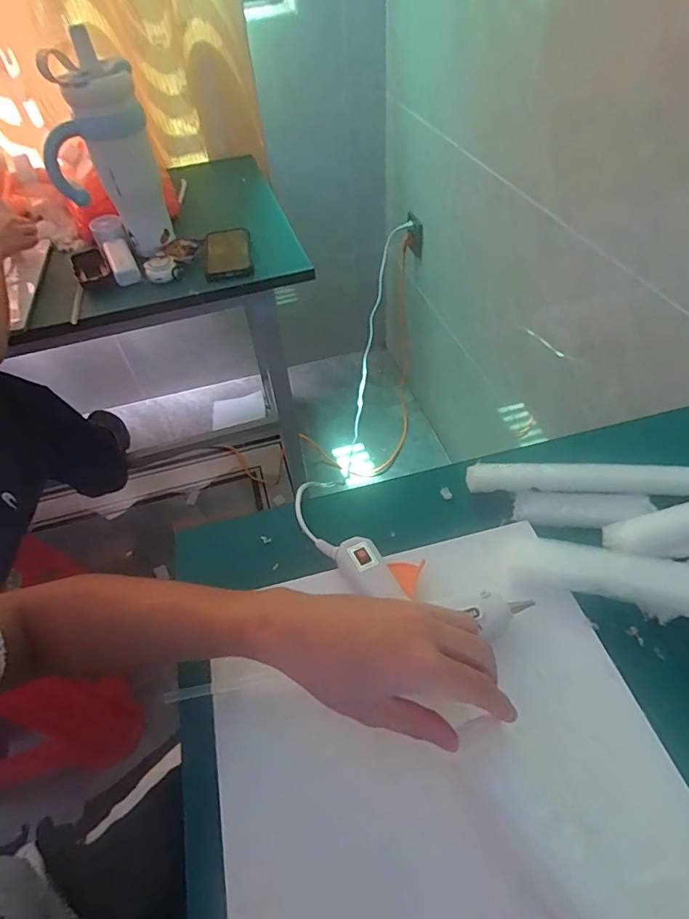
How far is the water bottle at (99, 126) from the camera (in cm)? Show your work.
Endpoints: (82, 24), (144, 258)
True span ≈ 37.5 cm
Span in pixels = √((144 − 82)² + (258 − 24)²) = 242 px
Focal length ≈ 480 px
Distance from the camera = focal length × true span / span in pixels = 480 × 37.5 / 242 = 74.4 cm
